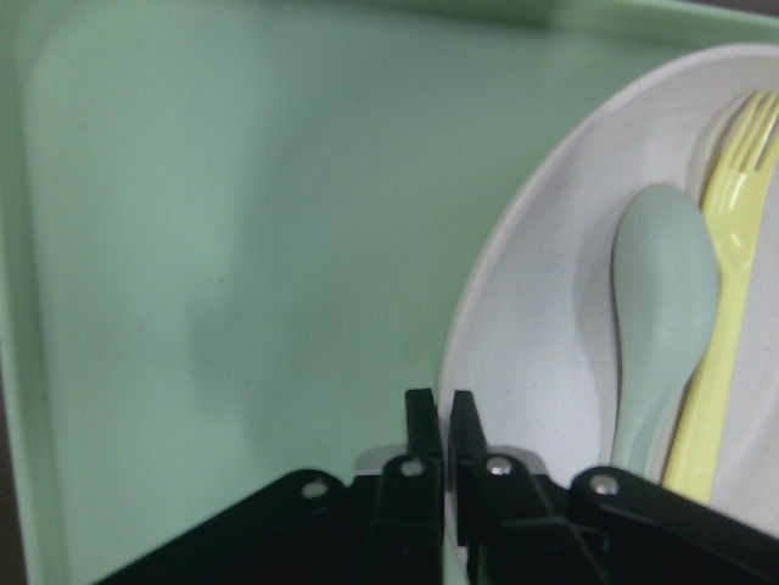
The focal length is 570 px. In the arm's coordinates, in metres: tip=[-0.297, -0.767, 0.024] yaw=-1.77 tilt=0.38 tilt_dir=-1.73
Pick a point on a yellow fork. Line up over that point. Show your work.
Yellow fork: at (737, 188)
Spot straight below the gripper: (440, 429)
Error right in the image ≈ 0.119 m
Error up in the image ≈ 0.064 m
Image right, in the arm's axes = (cos(yaw), sin(yaw)) = (cos(-1.77), sin(-1.77)) = (-0.198, -0.980)
Image up, in the arm's axes = (-sin(yaw), cos(yaw)) = (0.980, -0.198)
Move = error right × image right + error up × image up = 0.119 × (-0.198, -0.980) + 0.064 × (0.980, -0.198) = (0.039, -0.129) m
Target = tip + move = (-0.297, -0.767) + (0.039, -0.129) = (-0.258, -0.896) m
Distance to move = √(0.039² + (-0.129)²) = 0.135 m
Lined up to begin with (within 0.02 m)? 0.135 ≥ 0.02, so no
